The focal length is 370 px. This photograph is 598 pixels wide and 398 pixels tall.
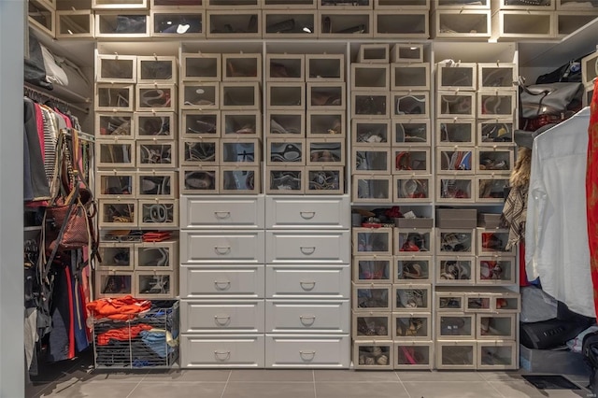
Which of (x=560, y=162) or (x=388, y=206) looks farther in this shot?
(x=388, y=206)

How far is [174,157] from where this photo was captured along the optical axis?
101 inches

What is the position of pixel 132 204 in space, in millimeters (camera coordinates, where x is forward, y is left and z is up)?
(2572, 1149, -35)

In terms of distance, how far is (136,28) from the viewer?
2549 mm

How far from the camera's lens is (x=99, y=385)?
2.32 meters

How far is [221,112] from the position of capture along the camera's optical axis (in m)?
2.57

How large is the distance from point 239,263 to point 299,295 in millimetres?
462

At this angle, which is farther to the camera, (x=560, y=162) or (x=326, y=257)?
(x=326, y=257)

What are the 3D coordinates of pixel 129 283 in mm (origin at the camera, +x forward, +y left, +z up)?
(2592, 1177, -587)

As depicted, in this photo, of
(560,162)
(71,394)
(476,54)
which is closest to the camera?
(560,162)

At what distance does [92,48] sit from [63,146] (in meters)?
0.85

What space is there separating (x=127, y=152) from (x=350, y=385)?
214 cm

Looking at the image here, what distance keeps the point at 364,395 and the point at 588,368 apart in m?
1.46

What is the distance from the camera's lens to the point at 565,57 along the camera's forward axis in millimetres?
2730

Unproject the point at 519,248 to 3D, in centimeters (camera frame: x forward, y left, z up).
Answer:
(257, -152, -34)

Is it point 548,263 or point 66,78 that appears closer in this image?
point 548,263

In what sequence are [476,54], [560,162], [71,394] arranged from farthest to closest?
[476,54] > [71,394] > [560,162]

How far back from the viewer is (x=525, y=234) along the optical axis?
2230mm

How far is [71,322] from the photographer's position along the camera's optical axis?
7.56 ft

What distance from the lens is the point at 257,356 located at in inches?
100.0

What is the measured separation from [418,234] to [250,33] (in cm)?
182

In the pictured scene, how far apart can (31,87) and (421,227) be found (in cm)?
267

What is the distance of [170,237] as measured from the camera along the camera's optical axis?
270cm
